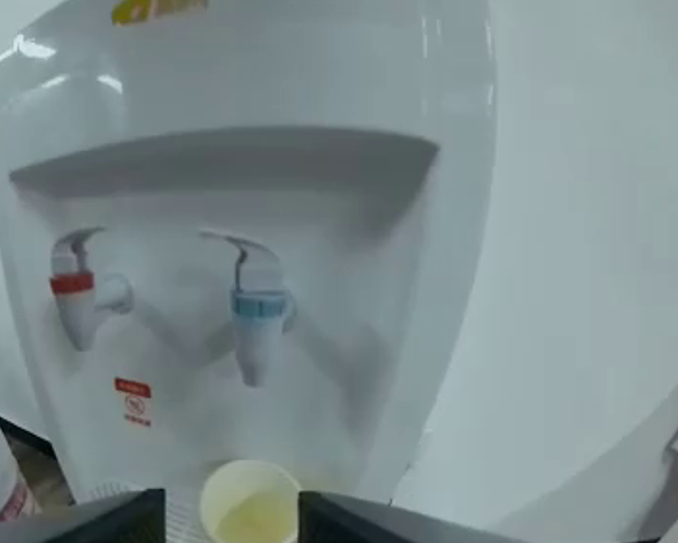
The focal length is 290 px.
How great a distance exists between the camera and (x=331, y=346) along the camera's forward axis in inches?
6.07

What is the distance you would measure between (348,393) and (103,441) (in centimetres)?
22.3

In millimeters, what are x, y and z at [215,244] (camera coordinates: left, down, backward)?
(63, -16, -146)

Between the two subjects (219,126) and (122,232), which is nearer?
(219,126)

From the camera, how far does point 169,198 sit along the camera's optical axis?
132 mm

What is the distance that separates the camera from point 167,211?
5.33 inches

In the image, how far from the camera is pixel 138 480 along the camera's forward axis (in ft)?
0.588

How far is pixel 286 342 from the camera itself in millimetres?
159

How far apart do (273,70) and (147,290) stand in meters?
0.136

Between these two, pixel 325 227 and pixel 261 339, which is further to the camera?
pixel 325 227

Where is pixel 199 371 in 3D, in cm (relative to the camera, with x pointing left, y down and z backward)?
(8.8, 6.4, -16.5)

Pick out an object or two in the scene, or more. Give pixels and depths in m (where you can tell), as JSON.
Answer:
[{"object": "red tap", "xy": [76, 285], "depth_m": 0.109}, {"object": "white water dispenser", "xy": [255, 76]}, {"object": "yellow cup", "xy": [254, 520]}, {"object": "blue tap", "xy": [259, 308], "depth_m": 0.111}]

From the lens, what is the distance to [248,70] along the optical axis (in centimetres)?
10.8

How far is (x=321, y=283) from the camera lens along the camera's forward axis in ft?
0.477

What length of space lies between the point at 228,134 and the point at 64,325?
133 millimetres

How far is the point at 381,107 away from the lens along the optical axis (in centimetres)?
11.4

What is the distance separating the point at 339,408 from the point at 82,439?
238mm
